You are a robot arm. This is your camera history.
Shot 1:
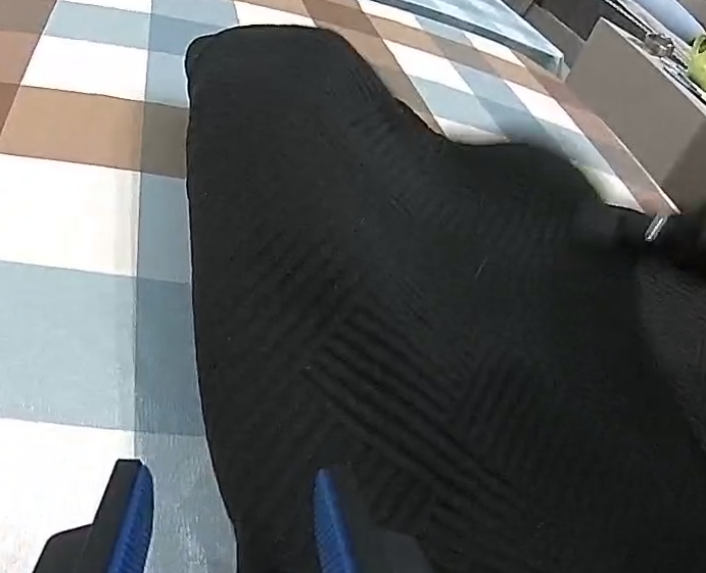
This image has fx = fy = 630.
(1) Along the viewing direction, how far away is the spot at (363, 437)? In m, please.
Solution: About 0.181 meters
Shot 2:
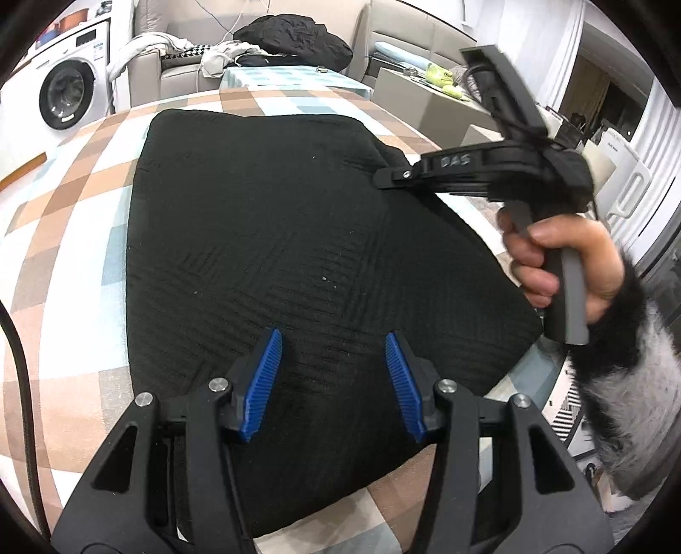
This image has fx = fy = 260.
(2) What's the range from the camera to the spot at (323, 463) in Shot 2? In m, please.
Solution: About 0.097 meters
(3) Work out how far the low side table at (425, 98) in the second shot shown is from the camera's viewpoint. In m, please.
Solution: About 0.668 meters
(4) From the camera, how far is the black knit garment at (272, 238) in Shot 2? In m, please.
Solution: About 0.173 meters
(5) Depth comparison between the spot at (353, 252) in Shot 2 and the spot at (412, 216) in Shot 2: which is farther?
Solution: The spot at (412, 216) in Shot 2
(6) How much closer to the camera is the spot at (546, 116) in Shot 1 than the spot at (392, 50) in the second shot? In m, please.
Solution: 1.139 meters
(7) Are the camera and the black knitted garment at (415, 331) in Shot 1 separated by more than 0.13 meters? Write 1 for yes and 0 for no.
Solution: 1
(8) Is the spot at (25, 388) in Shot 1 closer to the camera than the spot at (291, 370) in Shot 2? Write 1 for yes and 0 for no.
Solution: 0
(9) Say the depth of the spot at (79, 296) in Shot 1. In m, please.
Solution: About 0.195 meters
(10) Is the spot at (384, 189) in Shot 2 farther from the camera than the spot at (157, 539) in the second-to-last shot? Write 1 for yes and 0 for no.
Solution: 1
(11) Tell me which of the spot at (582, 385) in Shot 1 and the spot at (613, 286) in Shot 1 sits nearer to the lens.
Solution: The spot at (582, 385) in Shot 1
